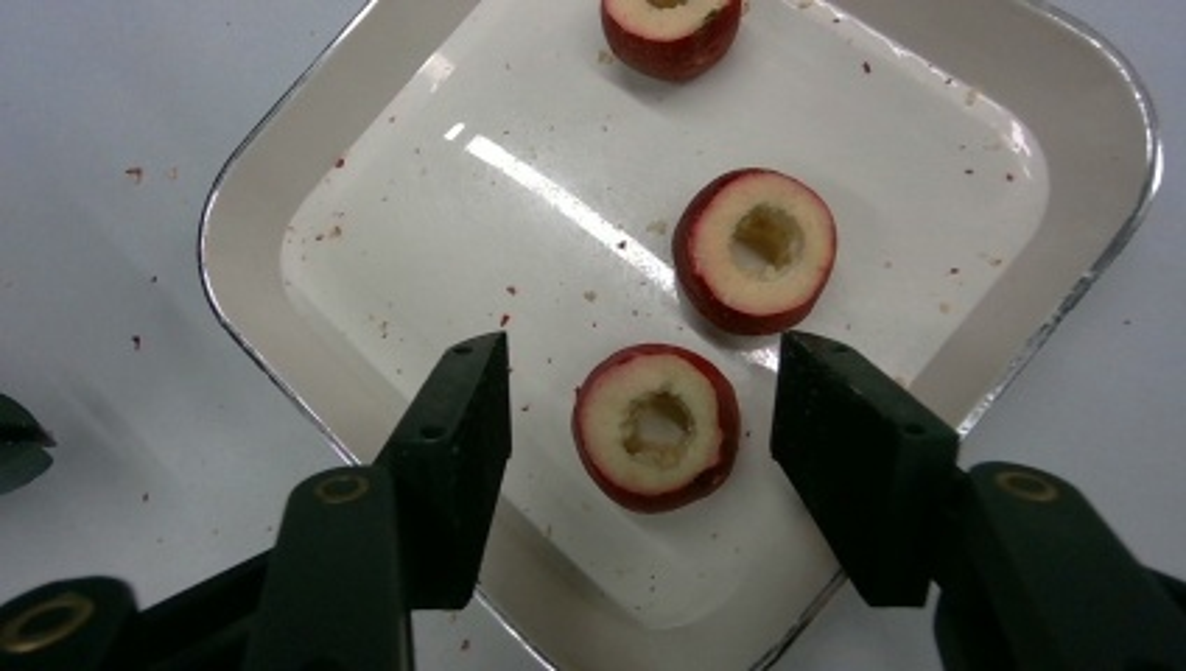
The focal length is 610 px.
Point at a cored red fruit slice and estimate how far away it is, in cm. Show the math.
Position in the image: (655, 415)
Edge pixels: (572, 427), (737, 427)
Size in the image = 737 - 572 = 165 px
True size ≈ 2.9 cm
Distance from the camera = focal length * true size / size in the image = 610 * 2.9 / 165 = 10.7 cm
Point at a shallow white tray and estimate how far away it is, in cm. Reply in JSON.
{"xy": [454, 188], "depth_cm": 14.3}
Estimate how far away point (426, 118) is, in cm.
14.8
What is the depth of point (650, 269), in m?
0.131
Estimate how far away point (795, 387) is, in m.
0.091
